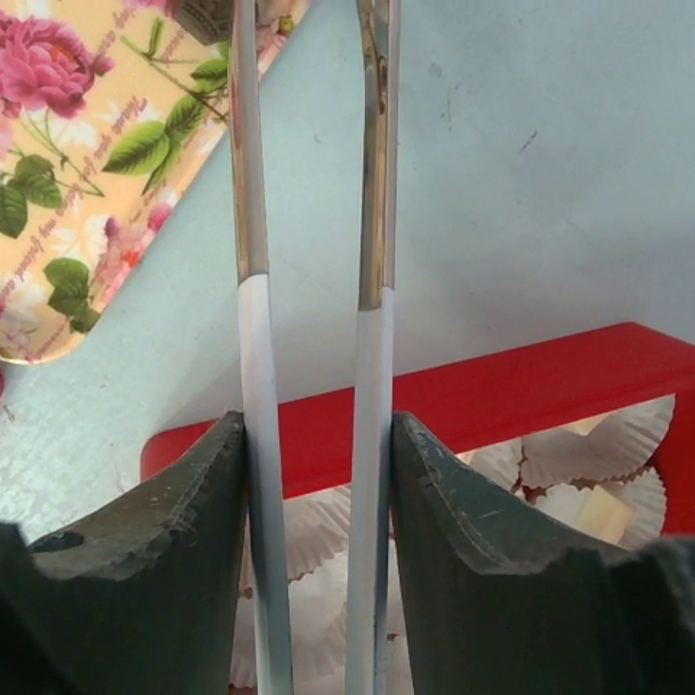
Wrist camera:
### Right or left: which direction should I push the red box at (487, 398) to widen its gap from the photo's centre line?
Right.

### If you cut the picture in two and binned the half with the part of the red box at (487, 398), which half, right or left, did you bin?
Right.

